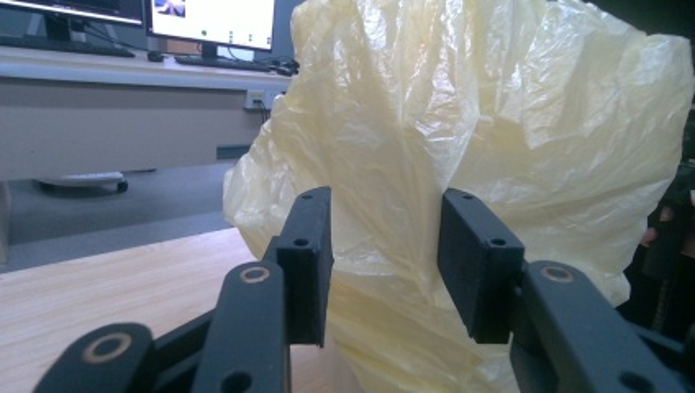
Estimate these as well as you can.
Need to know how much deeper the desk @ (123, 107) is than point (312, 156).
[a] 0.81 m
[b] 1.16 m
b
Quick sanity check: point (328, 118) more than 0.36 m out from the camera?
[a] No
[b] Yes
a
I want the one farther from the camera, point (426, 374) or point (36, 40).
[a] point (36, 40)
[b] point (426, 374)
a
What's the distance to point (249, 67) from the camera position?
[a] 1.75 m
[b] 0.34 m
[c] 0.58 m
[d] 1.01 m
a
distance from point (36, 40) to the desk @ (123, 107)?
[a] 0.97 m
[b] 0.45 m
b
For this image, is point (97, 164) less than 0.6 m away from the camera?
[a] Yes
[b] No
b
